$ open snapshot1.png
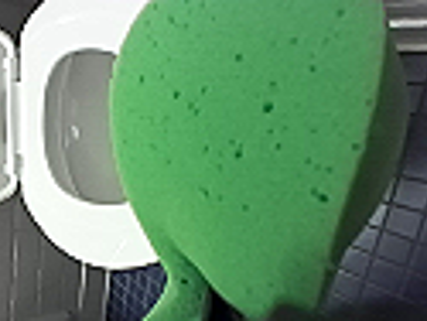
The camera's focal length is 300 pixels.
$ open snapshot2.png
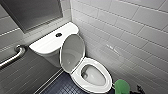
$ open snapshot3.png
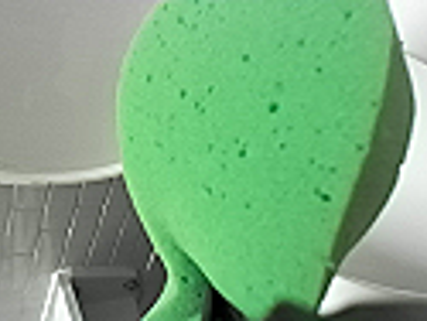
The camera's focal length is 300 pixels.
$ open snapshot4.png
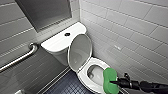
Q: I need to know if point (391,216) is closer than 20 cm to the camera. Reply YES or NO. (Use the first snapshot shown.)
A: NO
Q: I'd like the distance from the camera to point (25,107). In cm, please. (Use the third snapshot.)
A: Around 37.7 cm.
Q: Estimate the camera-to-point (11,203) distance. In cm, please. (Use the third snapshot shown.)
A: The camera is 69.5 cm from point (11,203).
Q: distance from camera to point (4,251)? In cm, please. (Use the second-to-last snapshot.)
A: About 74.3 cm.
